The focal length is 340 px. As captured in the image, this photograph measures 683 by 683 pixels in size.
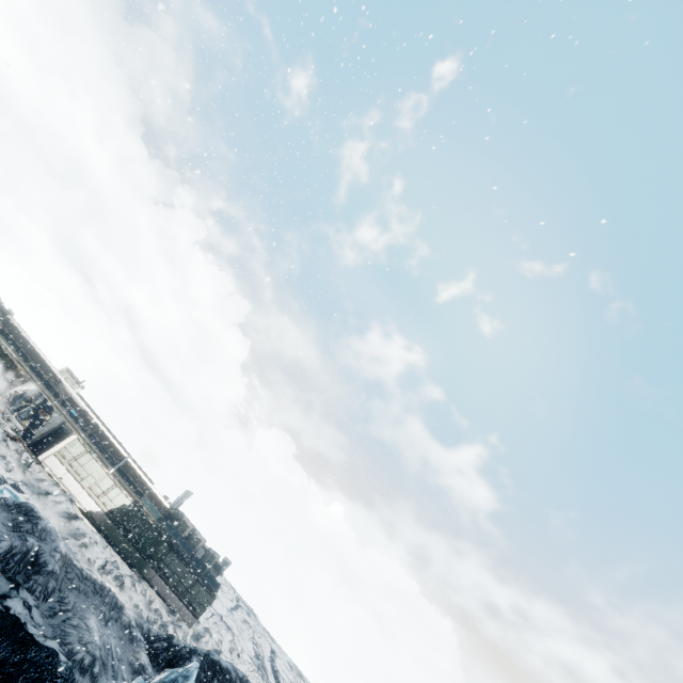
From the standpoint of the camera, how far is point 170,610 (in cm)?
2788

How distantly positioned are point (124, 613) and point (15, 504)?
6987mm

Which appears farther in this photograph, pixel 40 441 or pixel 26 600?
pixel 40 441

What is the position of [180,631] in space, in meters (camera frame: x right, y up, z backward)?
(-12.06, -21.75, -25.64)

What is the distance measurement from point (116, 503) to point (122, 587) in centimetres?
677

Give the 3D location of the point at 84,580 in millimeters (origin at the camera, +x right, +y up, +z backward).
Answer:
(-10862, -10095, -14453)

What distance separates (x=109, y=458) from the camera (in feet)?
117

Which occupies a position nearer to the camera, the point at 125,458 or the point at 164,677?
the point at 164,677

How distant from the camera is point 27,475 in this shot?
23.3m

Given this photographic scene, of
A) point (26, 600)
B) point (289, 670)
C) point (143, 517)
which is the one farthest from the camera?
point (289, 670)

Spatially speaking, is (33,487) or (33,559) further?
(33,487)

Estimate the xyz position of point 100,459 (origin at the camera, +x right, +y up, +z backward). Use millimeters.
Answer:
(-19918, -9760, -28266)

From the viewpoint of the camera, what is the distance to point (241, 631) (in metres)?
42.8

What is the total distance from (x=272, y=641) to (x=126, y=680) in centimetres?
5279

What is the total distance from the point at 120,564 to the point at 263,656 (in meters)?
29.8

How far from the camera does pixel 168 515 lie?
3145 centimetres

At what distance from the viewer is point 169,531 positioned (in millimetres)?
29047

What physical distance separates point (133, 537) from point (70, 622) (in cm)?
1778

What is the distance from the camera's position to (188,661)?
18.0 metres

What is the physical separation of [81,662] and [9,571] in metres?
4.00

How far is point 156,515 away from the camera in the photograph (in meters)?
29.7

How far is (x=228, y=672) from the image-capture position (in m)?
19.3

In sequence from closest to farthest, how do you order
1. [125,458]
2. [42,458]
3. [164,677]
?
[164,677] < [42,458] < [125,458]
